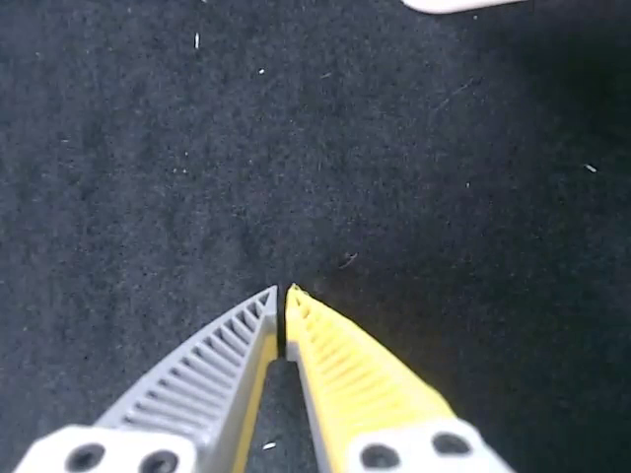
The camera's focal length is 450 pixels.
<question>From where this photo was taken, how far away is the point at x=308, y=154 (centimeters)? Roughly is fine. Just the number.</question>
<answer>14</answer>
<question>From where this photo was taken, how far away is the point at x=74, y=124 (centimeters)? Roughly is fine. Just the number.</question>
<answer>15</answer>
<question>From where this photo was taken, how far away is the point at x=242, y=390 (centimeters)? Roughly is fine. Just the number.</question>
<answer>9</answer>
